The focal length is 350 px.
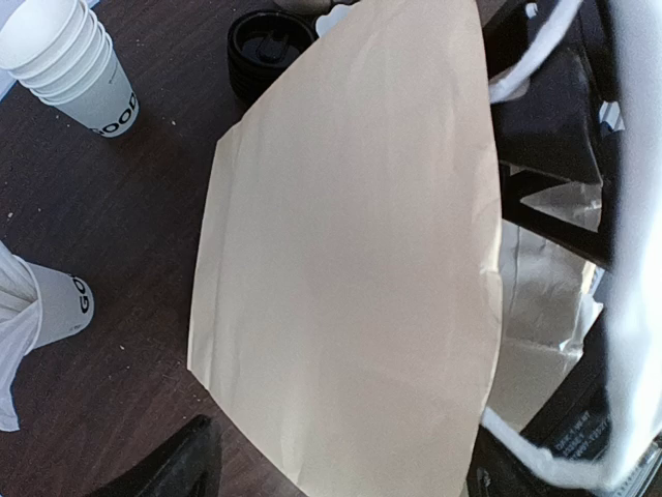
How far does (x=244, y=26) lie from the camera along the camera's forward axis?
0.28 meters

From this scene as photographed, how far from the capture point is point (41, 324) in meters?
0.21

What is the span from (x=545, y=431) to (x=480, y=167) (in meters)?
0.07

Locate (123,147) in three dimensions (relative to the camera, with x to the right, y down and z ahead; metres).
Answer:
(-0.246, -0.127, 0.330)

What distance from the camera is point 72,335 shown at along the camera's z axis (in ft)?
1.00

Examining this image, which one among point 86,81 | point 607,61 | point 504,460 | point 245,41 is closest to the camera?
point 607,61

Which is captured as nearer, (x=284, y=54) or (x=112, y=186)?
(x=284, y=54)

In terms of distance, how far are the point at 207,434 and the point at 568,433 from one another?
0.10m

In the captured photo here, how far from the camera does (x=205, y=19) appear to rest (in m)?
0.36

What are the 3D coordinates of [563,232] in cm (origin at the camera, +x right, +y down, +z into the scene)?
(9.8, -1.2, 13.1)

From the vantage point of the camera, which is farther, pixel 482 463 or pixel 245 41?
pixel 245 41

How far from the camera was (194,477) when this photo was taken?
3.16 inches

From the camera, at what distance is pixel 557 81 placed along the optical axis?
2.11 inches

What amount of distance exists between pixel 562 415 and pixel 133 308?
1.209 feet

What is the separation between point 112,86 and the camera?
25.7 centimetres

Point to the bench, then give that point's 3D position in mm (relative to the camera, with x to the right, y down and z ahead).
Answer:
[124, 207], at (-233, -56, 326)

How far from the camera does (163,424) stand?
0.31m

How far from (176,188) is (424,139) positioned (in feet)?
1.02
